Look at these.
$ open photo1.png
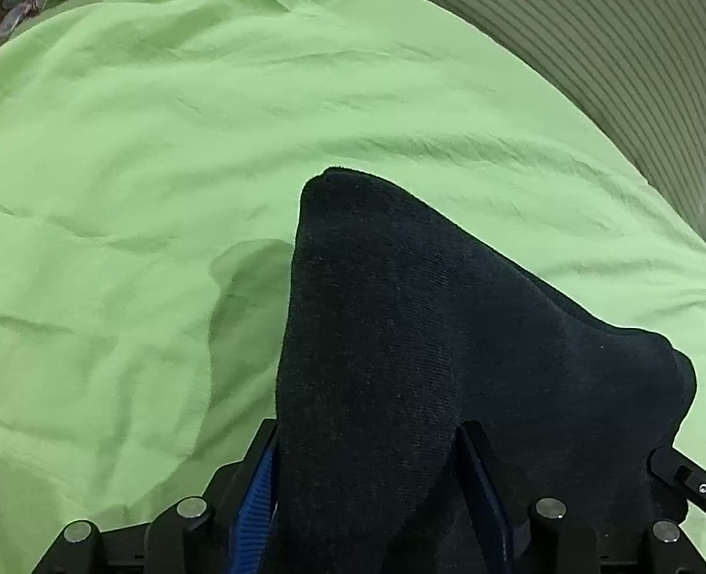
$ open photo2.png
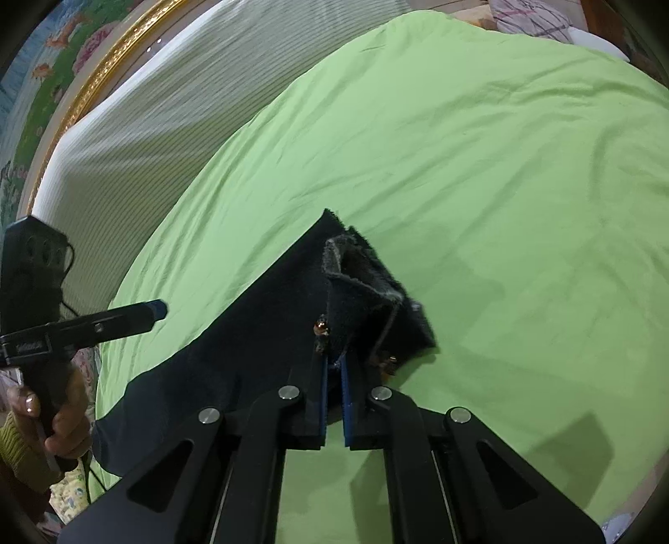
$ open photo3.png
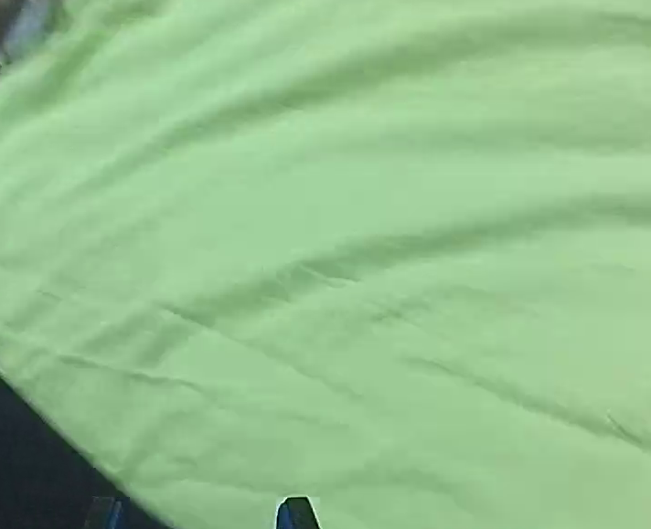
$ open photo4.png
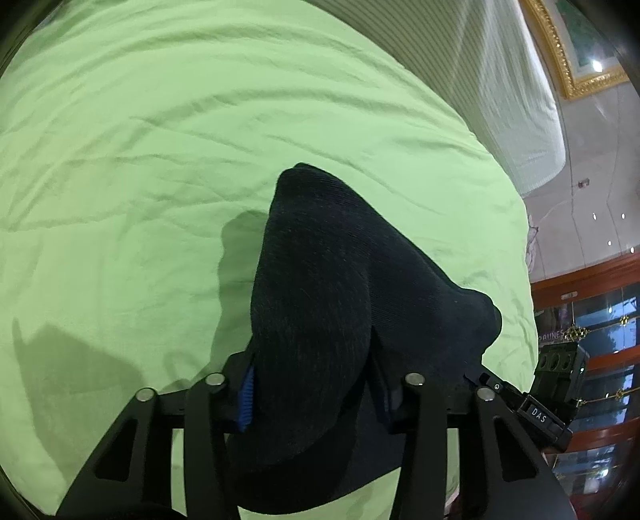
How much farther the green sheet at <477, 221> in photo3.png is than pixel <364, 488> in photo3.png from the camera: 38 mm.
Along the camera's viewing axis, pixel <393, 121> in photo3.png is 216 mm out.
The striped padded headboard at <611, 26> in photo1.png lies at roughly 258 mm from the camera.
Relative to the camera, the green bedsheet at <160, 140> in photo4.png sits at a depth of 116 mm.
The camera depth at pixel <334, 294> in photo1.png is 112 mm.
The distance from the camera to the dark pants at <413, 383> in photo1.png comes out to 106 mm.
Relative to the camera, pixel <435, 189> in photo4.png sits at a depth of 278 mm.
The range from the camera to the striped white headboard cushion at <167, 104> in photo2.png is 394 mm.
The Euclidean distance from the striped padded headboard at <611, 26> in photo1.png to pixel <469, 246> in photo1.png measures 325 mm.
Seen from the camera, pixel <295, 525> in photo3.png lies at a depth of 100 mm.
